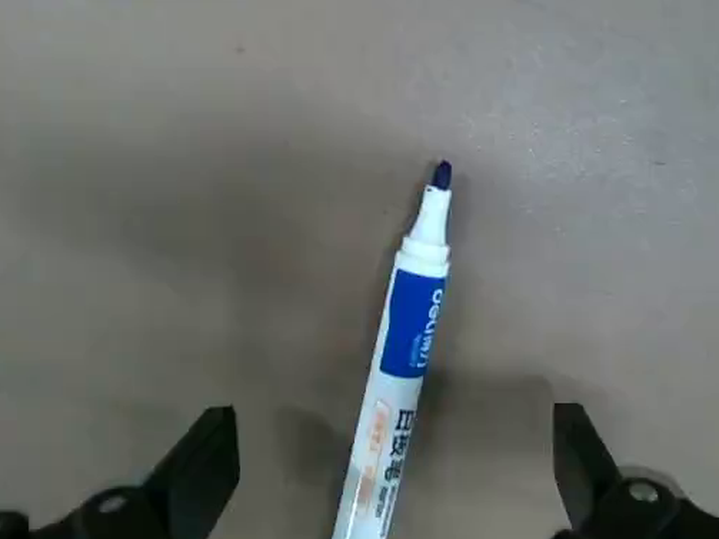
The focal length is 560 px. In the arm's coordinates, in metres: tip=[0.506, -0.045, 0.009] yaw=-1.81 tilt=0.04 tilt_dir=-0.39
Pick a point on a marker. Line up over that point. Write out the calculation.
Marker: pixel (398, 345)
Where the gripper would land: (400, 410)
Offset right in the picture ≈ 0.000 m
Offset up in the picture ≈ 0.022 m
Picture right, in the arm's axes = (cos(yaw), sin(yaw)) = (cos(-1.81), sin(-1.81)) = (-0.237, -0.972)
Picture up, in the arm's axes = (-sin(yaw), cos(yaw)) = (0.972, -0.237)
Move = offset right × picture right + offset up × picture up = 0.000 × (-0.237, -0.972) + 0.022 × (0.972, -0.237) = (0.021, -0.005) m
Target = tip + move = (0.506, -0.045) + (0.021, -0.005) = (0.527, -0.050) m
Distance to move = √(0.021² + (-0.005)²) = 0.022 m
Lined up to begin with (within 0.02 m)? 0.022 ≥ 0.02, so no
